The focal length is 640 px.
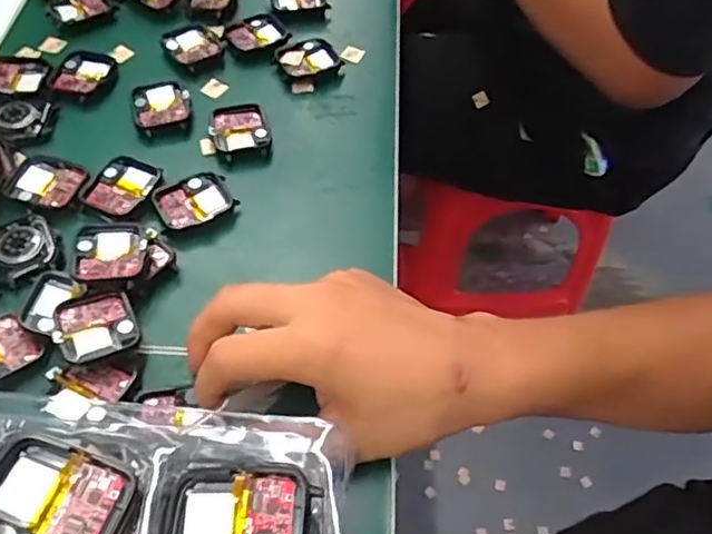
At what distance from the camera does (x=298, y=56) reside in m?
0.456

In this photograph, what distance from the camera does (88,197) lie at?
38.3 centimetres

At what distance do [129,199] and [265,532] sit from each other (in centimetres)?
24.9

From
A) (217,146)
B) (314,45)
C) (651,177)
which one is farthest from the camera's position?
(651,177)

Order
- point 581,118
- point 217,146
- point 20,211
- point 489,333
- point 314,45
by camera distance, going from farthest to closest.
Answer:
point 581,118 > point 314,45 > point 217,146 > point 20,211 > point 489,333

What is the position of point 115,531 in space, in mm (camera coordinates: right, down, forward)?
(-73, 80, 198)

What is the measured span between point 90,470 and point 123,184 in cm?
22.5

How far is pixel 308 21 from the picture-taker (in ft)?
1.638

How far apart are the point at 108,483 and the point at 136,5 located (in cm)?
40.4

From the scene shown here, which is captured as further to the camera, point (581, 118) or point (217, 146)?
point (581, 118)

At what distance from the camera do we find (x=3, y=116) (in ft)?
1.360

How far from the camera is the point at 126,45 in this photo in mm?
469

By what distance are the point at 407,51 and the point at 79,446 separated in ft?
2.046

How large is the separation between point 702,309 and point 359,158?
0.236 m

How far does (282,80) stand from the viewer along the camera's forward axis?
452mm

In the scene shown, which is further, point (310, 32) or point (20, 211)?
point (310, 32)

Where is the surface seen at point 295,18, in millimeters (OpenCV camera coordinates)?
(-47, -193, 491)

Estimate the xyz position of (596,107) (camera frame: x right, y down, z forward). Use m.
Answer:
(0.239, -0.159, 0.627)

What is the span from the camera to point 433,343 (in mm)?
299

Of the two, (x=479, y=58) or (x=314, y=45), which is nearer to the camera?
(x=314, y=45)

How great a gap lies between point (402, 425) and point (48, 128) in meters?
0.303

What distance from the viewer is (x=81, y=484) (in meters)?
0.201

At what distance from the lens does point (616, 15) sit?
41.6 cm
